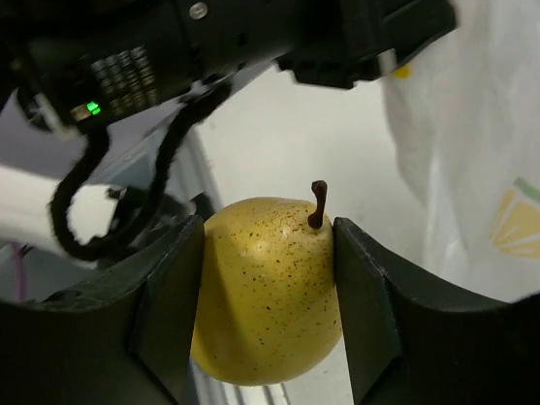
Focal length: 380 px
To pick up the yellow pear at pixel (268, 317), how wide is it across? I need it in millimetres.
Approx. 45 millimetres

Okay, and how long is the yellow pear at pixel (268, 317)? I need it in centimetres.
Approx. 6.4 centimetres

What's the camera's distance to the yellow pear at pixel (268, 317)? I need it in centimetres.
Approx. 12.1 centimetres

